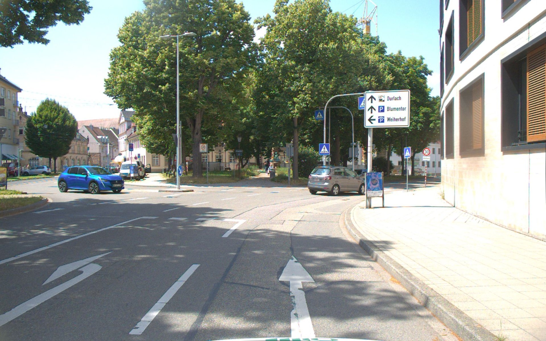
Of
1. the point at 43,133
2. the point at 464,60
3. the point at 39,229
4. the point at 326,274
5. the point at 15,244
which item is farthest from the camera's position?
the point at 43,133

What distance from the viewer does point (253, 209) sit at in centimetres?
1716

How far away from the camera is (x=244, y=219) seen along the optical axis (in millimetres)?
13805

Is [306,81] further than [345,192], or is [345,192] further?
[306,81]

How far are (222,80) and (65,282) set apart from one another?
34.3 m

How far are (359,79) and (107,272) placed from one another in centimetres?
4373

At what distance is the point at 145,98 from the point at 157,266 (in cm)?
2942

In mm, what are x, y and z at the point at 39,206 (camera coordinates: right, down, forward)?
(-8578, 1323, 16524)

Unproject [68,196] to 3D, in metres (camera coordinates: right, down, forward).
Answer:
(-10.43, 1.36, 22.97)

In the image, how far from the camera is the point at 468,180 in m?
14.4

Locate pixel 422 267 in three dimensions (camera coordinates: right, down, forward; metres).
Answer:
(2.12, 1.38, 6.69)

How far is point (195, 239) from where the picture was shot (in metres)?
9.82

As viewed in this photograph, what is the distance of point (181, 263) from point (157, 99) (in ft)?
93.0

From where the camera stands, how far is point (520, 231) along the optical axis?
388 inches

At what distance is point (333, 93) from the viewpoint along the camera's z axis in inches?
1545

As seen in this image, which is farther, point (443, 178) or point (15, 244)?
point (443, 178)

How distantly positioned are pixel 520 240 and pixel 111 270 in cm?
733

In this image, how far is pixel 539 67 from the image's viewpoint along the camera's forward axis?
9.35 m

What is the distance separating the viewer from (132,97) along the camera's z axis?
34.4 metres

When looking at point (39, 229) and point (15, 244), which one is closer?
point (15, 244)

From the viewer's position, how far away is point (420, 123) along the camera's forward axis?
6330cm

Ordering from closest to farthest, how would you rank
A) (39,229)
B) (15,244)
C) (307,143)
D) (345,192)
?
1. (15,244)
2. (39,229)
3. (345,192)
4. (307,143)

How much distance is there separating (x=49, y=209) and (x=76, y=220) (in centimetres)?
410
